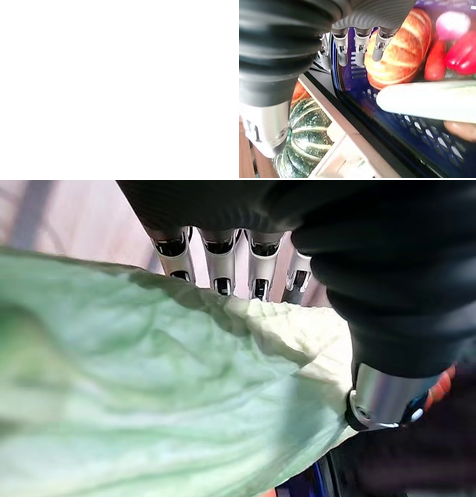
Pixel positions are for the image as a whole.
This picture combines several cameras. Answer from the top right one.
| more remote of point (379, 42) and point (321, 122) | Point (321, 122) |
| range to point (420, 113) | 0.277 metres |
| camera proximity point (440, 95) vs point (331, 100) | Point (440, 95) |
